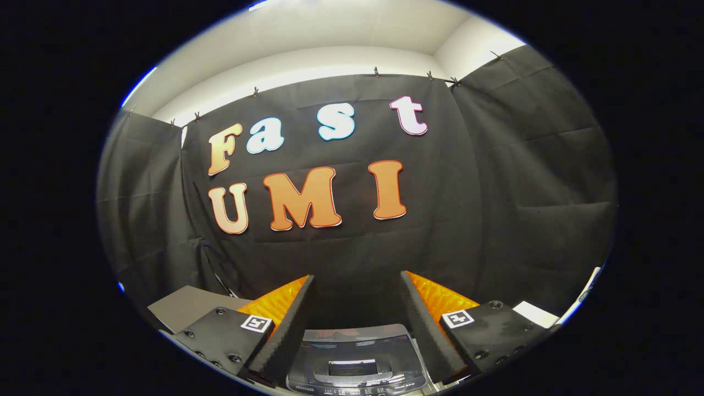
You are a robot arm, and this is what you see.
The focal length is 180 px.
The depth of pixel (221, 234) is 37 in.
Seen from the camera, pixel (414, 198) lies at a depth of 35 in.
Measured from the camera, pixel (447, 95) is 36 in away.
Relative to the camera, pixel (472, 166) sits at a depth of 36 in.
